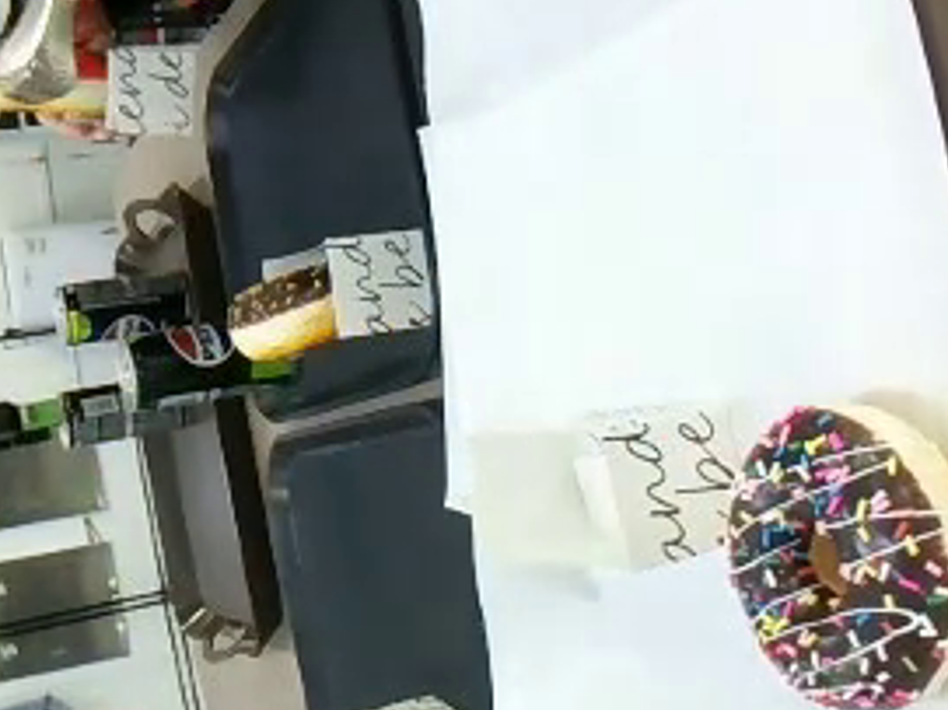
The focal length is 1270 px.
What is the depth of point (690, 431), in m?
0.429
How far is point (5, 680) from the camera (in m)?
4.418
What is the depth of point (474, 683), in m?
0.689
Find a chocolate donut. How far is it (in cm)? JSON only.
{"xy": [855, 536], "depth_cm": 34.4}
